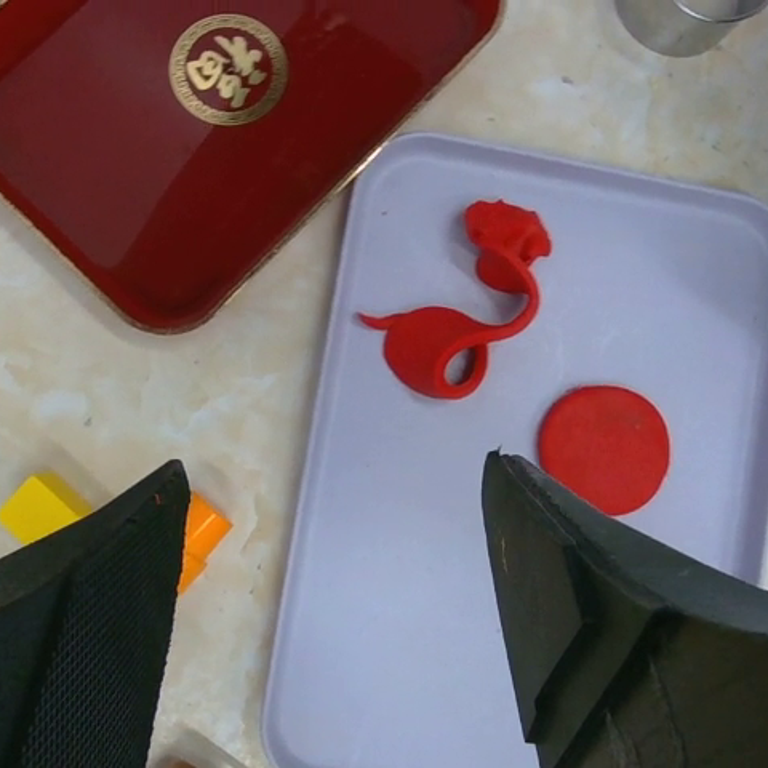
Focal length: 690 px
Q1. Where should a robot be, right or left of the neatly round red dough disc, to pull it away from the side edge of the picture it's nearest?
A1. left

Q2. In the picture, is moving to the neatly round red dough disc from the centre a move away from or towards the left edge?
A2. away from

